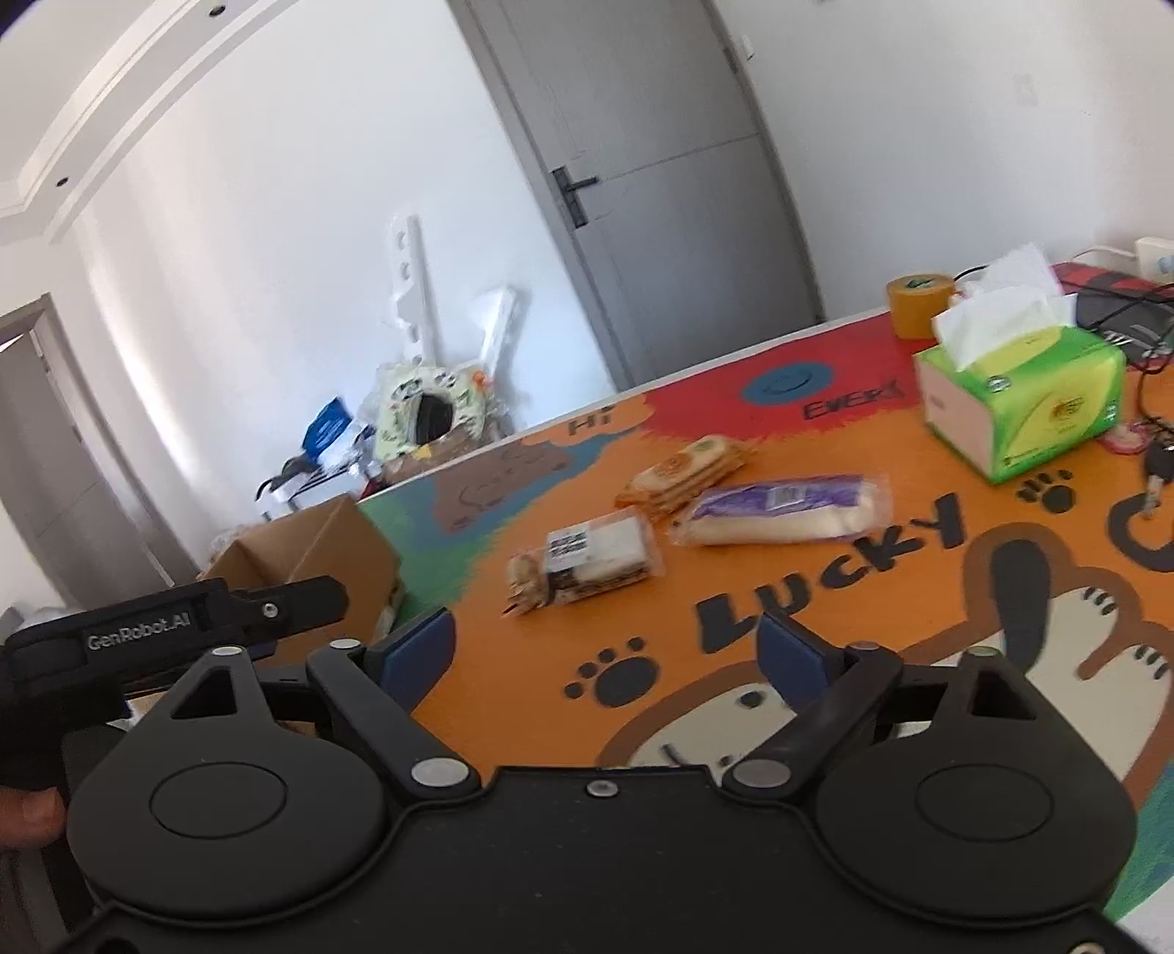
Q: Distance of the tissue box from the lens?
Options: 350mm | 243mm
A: 243mm
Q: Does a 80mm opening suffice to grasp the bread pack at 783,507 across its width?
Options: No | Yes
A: Yes
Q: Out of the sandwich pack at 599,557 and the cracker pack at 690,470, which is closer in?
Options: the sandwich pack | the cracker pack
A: the sandwich pack
